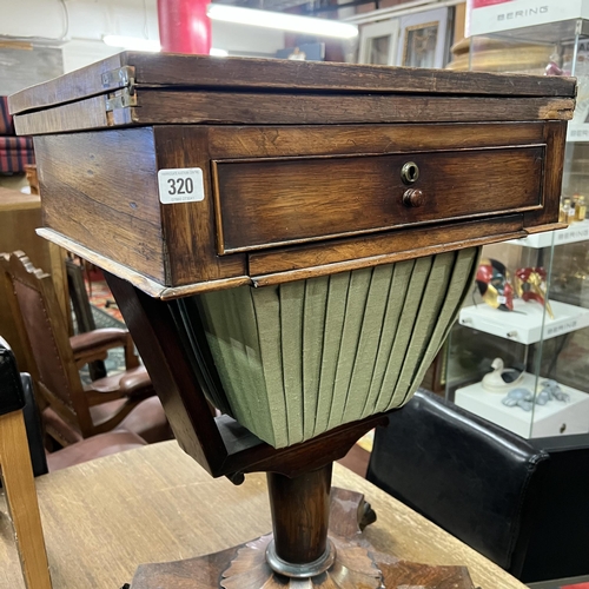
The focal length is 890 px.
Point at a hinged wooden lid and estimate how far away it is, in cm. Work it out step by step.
Location: (278, 94)
Opposite edges: (10, 99), (575, 90)
Apparent span = √((575 − 10)² + (99 − 90)²) = 565 px
Physical span ≈ 59.1 cm
Distance = focal length × physical span ÷ apparent span = 890 × 59.1 ÷ 565 = 93.1 cm
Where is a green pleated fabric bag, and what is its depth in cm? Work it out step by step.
Location: (332, 342)
Opposite edges: (212, 401), (471, 283)
Apparent span = √((471 − 212)² + (401 − 283)²) = 285 px
Physical span ≈ 36.1 cm
Distance = focal length × physical span ÷ apparent span = 890 × 36.1 ÷ 285 = 112.7 cm
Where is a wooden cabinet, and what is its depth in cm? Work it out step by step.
Location: (289, 166)
Opposite edges: (39, 171), (557, 157)
Apparent span = √((557 − 39)² + (171 − 157)²) = 518 px
Physical span ≈ 56.4 cm
Distance = focal length × physical span ÷ apparent span = 890 × 56.4 ÷ 518 = 96.9 cm
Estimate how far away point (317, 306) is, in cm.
106.8
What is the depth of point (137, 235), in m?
0.939
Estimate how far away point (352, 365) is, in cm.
115.6
